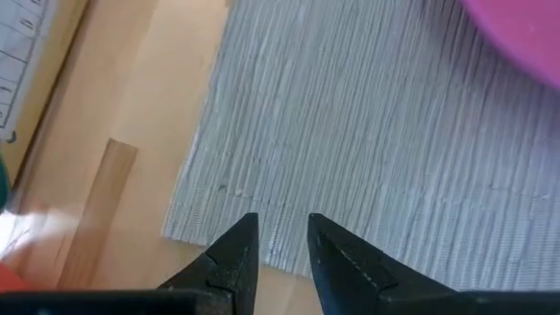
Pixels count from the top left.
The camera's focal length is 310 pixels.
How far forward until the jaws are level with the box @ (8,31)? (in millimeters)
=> 83
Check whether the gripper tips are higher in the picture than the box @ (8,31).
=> no
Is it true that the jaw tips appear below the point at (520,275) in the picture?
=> no
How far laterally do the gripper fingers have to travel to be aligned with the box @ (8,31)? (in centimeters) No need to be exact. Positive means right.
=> -14
